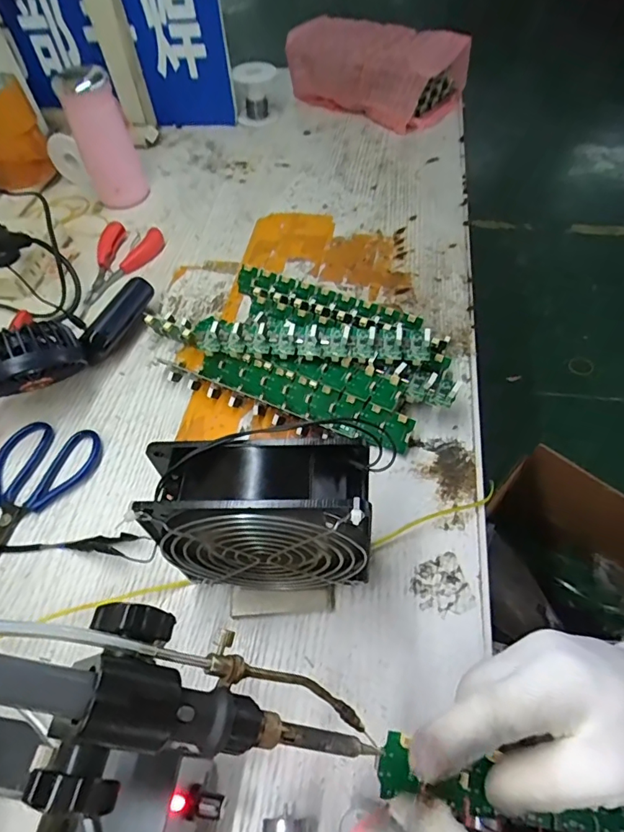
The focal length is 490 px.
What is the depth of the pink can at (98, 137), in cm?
59.9
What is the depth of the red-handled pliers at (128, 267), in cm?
55.7
